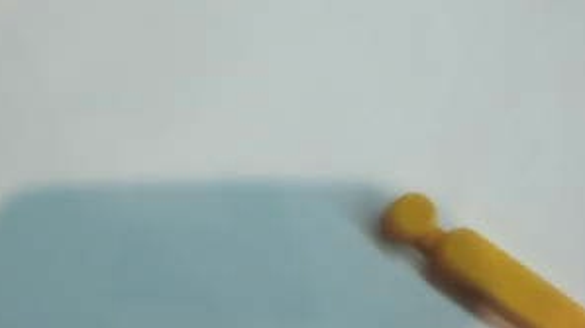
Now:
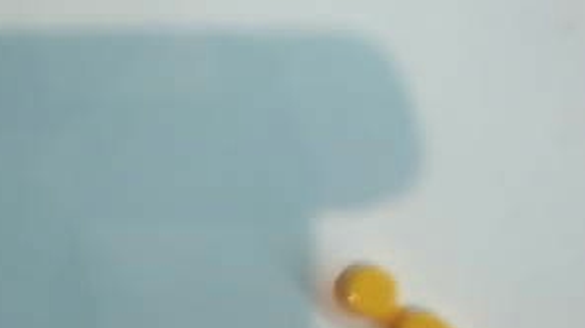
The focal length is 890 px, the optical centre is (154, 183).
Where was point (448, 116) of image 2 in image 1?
[466, 76]
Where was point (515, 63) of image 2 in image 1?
[518, 30]
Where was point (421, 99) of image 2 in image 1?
[441, 64]
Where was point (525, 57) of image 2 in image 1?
[526, 25]
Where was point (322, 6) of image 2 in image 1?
out of view
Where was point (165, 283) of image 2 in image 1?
[237, 227]
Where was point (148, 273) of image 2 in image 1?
[221, 220]
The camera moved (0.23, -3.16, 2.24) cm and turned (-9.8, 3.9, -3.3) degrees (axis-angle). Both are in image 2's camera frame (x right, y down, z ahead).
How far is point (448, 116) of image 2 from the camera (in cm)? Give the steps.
In image 1: (466, 76)
Lens distortion: small
Without the rotation = (466, 76) rotated by (9.8, -3.9, 3.3) degrees = (419, -62)
Shift in y = -62 - 116 = -178 px
Pixels from centre = -62 - 183 = -245 px
Depth = (focal length · move down - pixels from centre · move ahead) / shift = (890 · (-3.16) - (-245) · 2.24) / (-178) = (-2812.4 - (-548.8)) / (-178) = -2263.6 / (-178) = 12.7 cm
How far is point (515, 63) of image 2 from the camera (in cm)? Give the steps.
In image 1: (518, 30)
Lens distortion: small
Without the rotation = (518, 30) rotated by (9.8, -3.9, 3.3) degrees = (476, -106)
Shift in y = -106 - 63 = -169 px
Pixels from centre = -106 - 183 = -289 px
Depth = (focal length · move down - pixels from centre · move ahead) / shift = (890 · (-3.16) - (-289) · 2.24) / (-169) = (-2812.4 - (-647.36)) / (-169) = -2165.04 / (-169) = 12.8 cm
